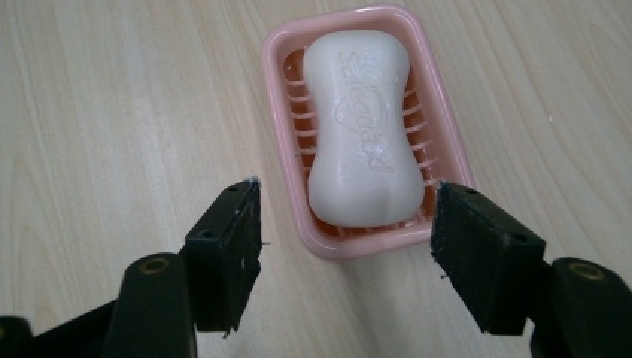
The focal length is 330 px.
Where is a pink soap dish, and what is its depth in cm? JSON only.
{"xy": [336, 242], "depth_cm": 14.4}
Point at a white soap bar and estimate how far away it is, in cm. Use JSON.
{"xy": [365, 182], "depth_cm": 13.4}
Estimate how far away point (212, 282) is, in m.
0.07
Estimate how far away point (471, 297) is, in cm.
7.6
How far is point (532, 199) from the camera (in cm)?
18.2
